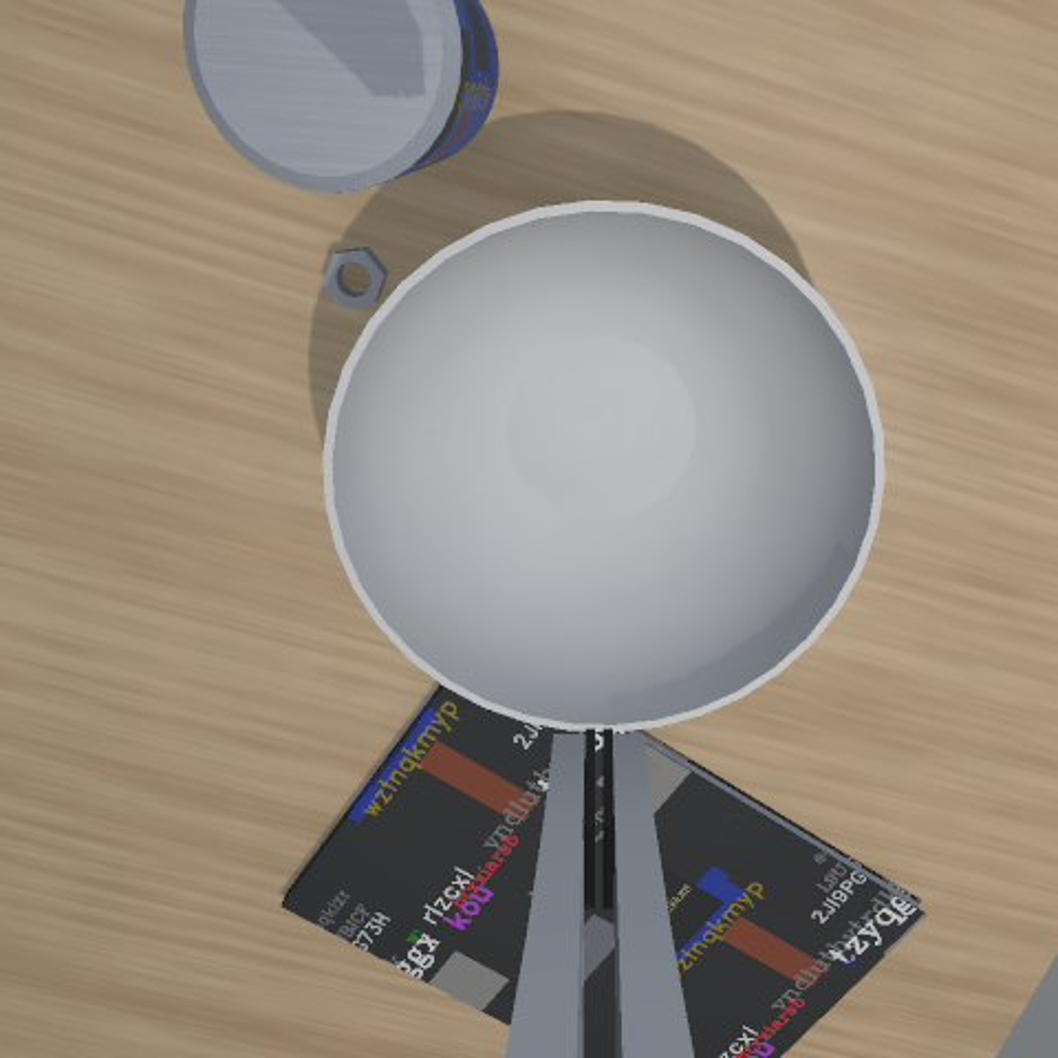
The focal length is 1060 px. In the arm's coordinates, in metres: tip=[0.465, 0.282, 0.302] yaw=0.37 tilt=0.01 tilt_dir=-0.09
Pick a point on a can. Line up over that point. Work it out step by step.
Can: pixel (342, 84)
Where the gripper would land: (591, 295)
Error right in the picture ≈ -0.058 m
Error up in the picture ≈ 0.068 m
Picture right, in the arm's axes = (cos(yaw), sin(yaw)) = (cos(0.37), sin(0.37)) = (0.932, 0.362)
Picture up, in the arm's axes = (-sin(yaw), cos(yaw)) = (-0.362, 0.932)
Move = error right * picture right + error up * picture up = -0.058 * (0.932, 0.362) + 0.068 * (-0.362, 0.932) = (-0.079, 0.042) m
Target = tip + move = (0.465, 0.282) + (-0.079, 0.042) = (0.386, 0.324) m
Distance to move = sqrt((-0.079)^2 + 0.042^2) = 0.089 m
Lined up before moving (within 0.02 m)? 0.089 >= 0.02, so no
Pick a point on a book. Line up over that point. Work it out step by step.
Book: pixel (472, 860)
Where the gripper would land: (591, 295)
Error right in the picture ≈ -0.054 m
Error up in the picture ≈ -0.248 m
Picture right, in the arm's axes = (cos(yaw), sin(yaw)) = (cos(0.37), sin(0.37)) = (0.932, 0.362)
Picture up, in the arm's axes = (-sin(yaw), cos(yaw)) = (-0.362, 0.932)
Move = error right * picture right + error up * picture up = -0.054 * (0.932, 0.362) + (-0.248) * (-0.362, 0.932) = (0.039, -0.251) m
Target = tip + move = (0.465, 0.282) + (0.039, -0.251) = (0.504, 0.031) m
Distance to move = sqrt(0.039^2 + (-0.251)^2) = 0.254 m
Lined up before moving (within 0.02 m)? 0.254 >= 0.02, so no
